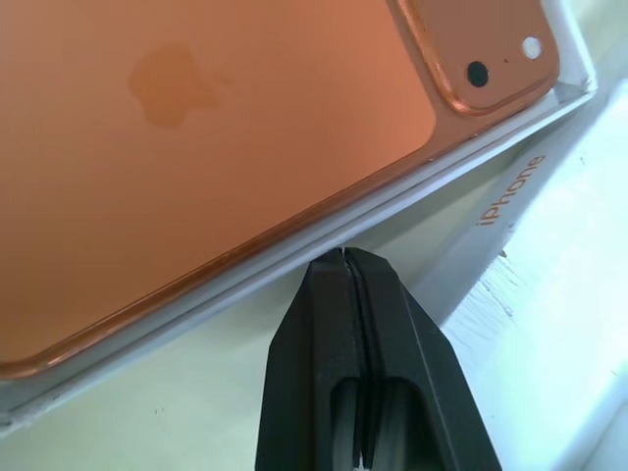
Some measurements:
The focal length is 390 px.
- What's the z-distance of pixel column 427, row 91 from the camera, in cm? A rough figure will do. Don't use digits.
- nine centimetres
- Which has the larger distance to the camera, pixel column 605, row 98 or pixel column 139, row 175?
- pixel column 605, row 98
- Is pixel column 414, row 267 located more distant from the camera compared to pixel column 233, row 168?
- yep
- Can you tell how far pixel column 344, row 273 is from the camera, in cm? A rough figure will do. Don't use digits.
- eight centimetres
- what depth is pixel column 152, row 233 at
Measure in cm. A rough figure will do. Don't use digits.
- eight centimetres
